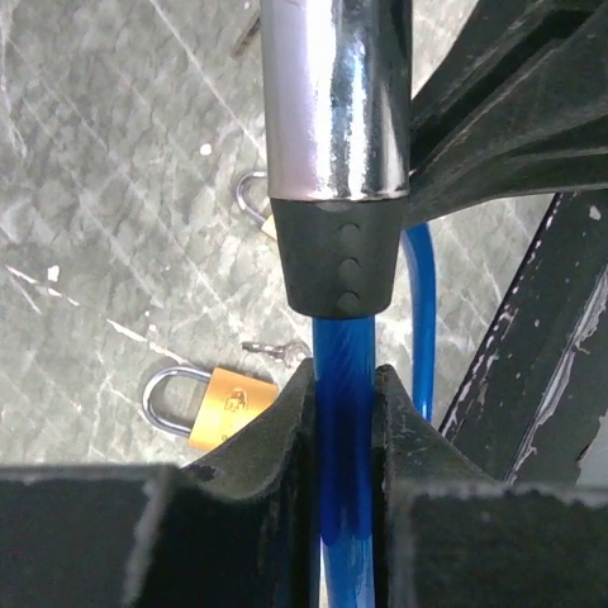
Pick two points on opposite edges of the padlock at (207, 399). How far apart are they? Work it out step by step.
Real size ≈ 4.7 cm
Edges: (193, 447), (217, 368)
Size in the image = √((217 − 193)² + (447 − 368)²) = 83 px
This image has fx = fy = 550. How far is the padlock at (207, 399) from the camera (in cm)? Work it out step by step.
Distance from the camera = focal length × real size / size in the image = 550 × 4.7 / 83 = 31.1 cm
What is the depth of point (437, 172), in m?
0.128
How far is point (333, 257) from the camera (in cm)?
9.4
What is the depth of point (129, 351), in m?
0.315
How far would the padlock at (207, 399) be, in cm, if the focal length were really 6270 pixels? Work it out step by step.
Distance from the camera = focal length × real size / size in the image = 6270 × 4.7 / 83 = 355.0 cm
